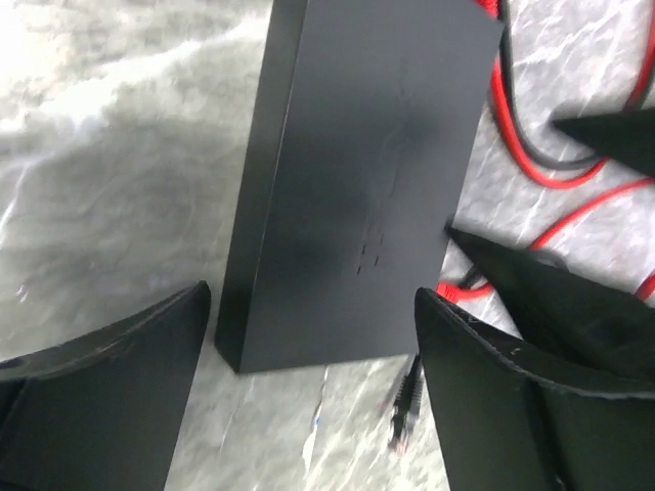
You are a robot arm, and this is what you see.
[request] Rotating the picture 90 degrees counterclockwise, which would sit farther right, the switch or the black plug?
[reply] the black plug
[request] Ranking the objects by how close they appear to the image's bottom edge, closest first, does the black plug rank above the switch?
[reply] yes
